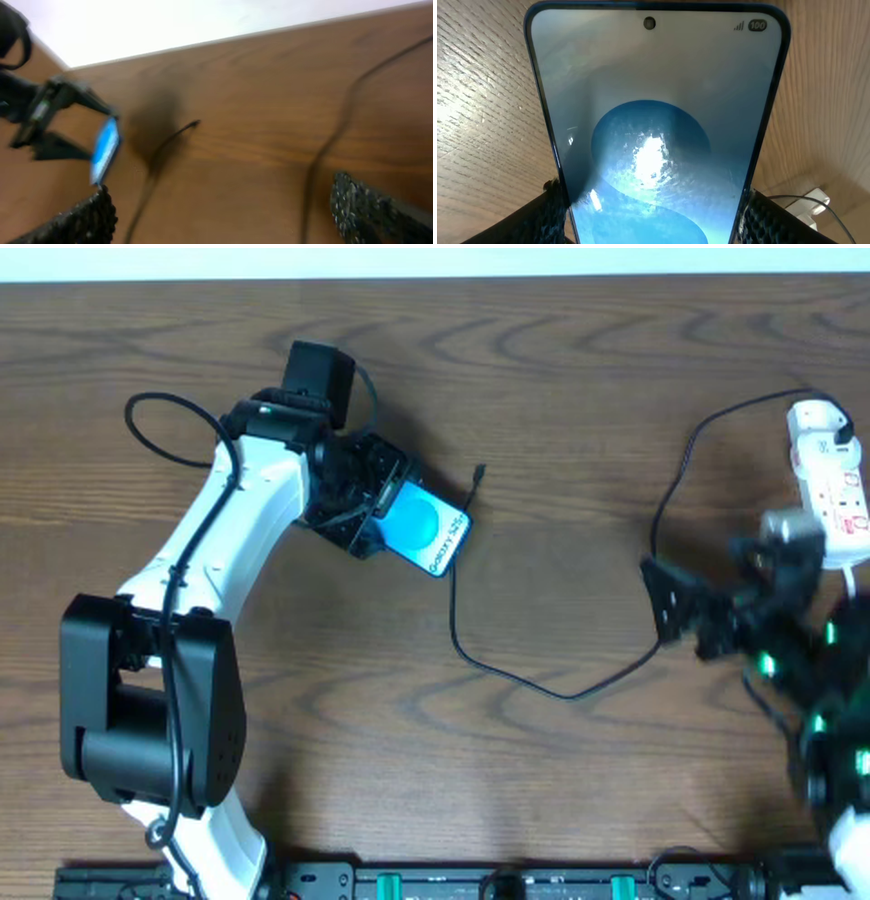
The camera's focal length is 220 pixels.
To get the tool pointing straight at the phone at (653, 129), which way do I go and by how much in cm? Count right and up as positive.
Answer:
[0.1, 3.6]
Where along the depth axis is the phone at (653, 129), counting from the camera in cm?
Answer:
7.7
